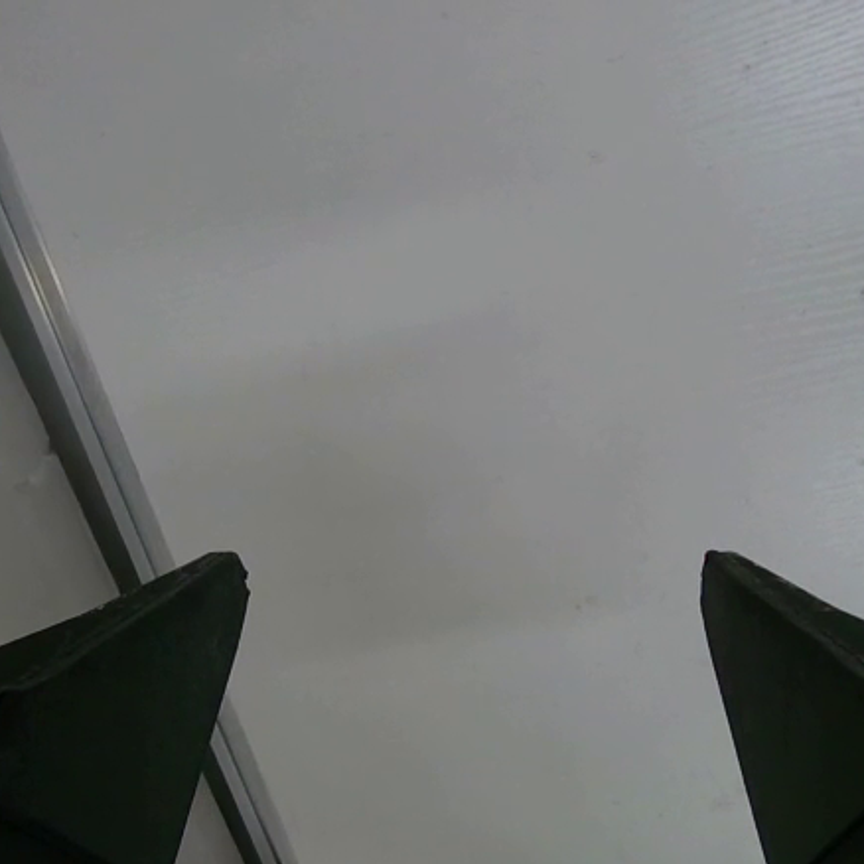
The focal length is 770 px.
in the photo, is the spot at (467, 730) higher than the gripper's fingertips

no

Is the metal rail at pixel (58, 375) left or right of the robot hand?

left

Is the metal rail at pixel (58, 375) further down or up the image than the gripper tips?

up

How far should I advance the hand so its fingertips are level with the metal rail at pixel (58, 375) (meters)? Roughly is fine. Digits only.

0.22

